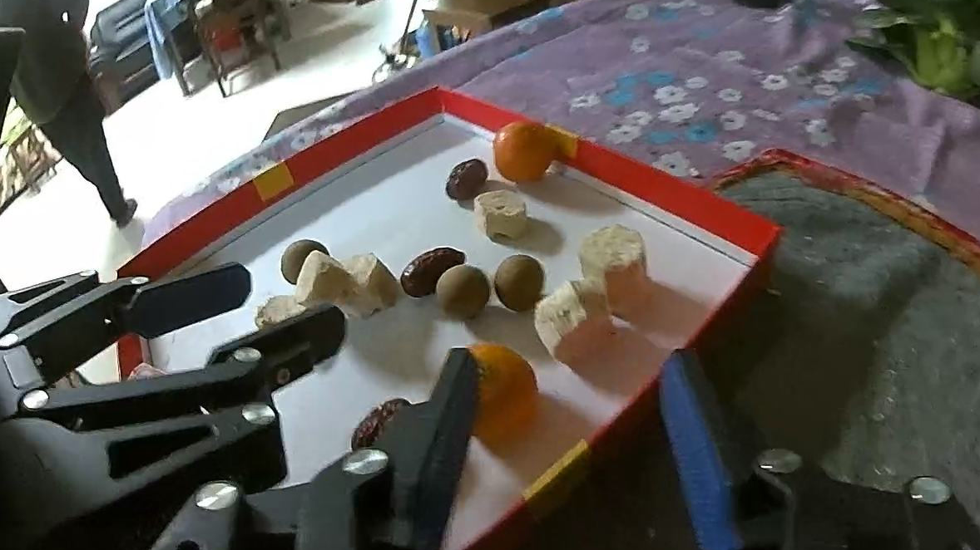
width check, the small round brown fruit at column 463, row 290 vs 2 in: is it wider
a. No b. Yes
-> a
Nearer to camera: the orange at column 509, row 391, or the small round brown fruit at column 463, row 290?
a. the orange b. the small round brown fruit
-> a
